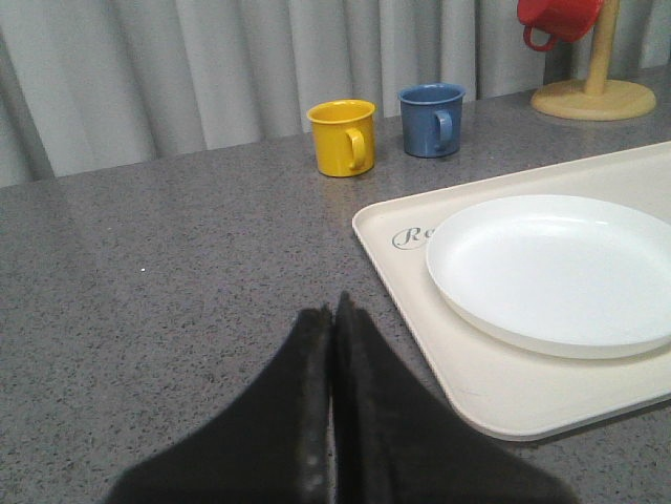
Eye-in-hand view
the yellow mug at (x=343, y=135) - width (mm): 68
